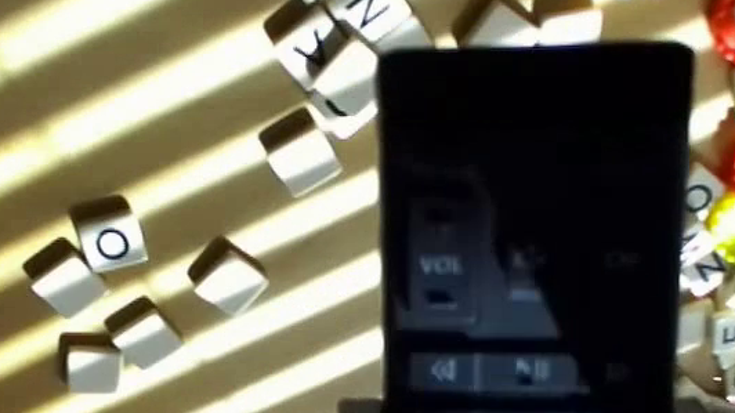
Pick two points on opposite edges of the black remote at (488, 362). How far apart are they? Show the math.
Physical size ≈ 4.1 cm
Edge pixels: (386, 362), (672, 362)
Size in the image = 672 - 386 = 286 px
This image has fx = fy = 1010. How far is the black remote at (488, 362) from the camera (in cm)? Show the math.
Distance = focal length · physical size / size in the image = 1010 · 4.1 / 286 = 14.5 cm
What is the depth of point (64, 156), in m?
0.316
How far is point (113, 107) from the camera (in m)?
0.309
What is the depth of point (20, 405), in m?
0.368
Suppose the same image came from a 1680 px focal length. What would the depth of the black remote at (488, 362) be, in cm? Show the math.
Distance = focal length · physical size / size in the image = 1680 · 4.1 / 286 = 24.1 cm
